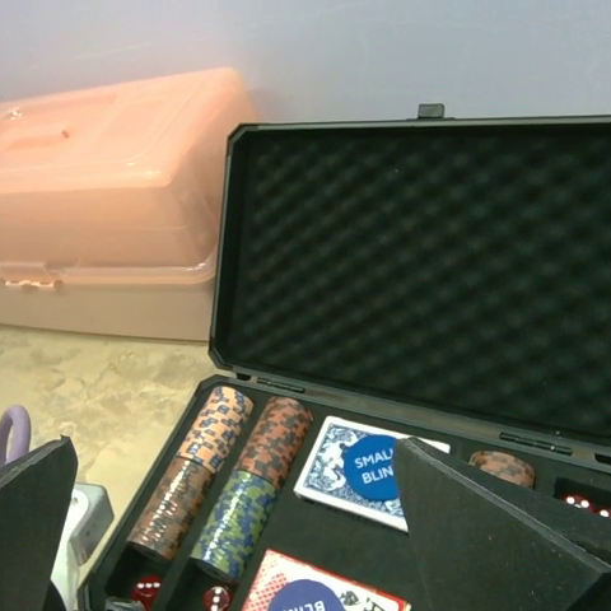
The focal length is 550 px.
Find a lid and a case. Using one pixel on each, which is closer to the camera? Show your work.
Lid: pixel (463, 257), depth ≈ 39.8 cm
Case: pixel (47, 209), depth ≈ 50.6 cm
Comparison: 39.8 < 50.6
Answer: lid
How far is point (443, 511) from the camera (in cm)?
11.1
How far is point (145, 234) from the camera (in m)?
0.48
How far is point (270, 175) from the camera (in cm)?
46.6
